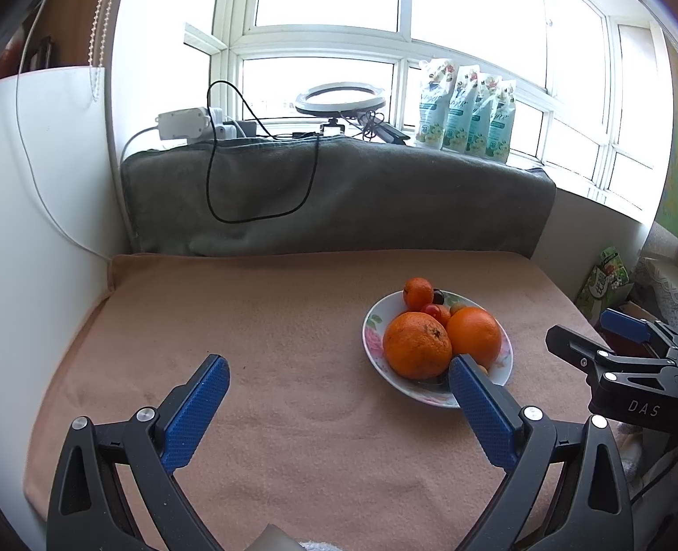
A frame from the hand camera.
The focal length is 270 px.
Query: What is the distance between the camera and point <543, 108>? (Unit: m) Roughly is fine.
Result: 0.93 m
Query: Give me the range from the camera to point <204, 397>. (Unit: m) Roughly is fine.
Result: 0.08 m
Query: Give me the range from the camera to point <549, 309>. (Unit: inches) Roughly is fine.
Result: 14 in
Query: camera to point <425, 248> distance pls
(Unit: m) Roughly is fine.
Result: 0.47 m
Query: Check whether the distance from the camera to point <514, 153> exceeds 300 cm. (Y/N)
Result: N
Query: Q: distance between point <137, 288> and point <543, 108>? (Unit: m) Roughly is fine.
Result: 1.80 m
